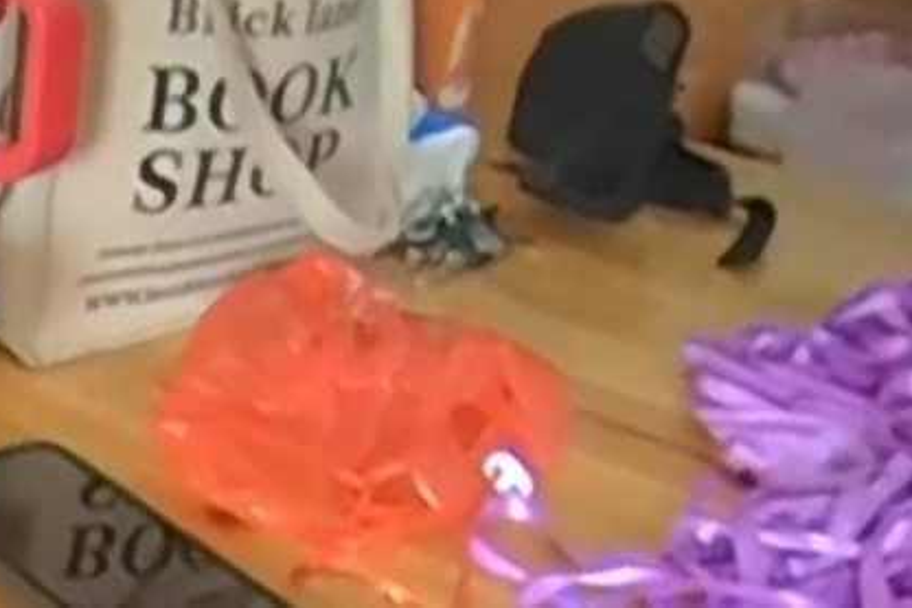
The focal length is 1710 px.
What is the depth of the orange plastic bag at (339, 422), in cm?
72.6
